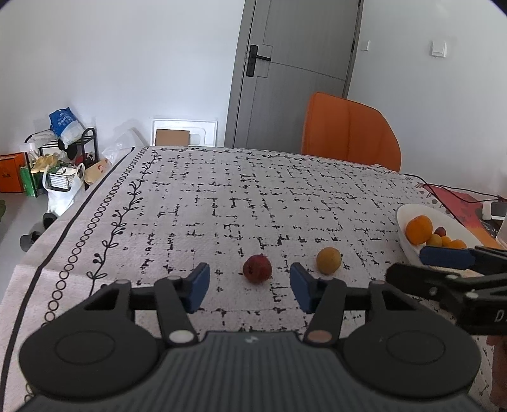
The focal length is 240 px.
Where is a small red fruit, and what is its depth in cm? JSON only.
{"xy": [257, 268], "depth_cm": 18.9}
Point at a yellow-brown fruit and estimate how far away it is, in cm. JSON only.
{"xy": [329, 260], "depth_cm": 20.9}
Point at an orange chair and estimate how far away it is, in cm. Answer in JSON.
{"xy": [350, 133], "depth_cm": 79.6}
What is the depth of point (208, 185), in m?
0.327
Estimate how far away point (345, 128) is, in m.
0.777
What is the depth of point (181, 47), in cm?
123.9
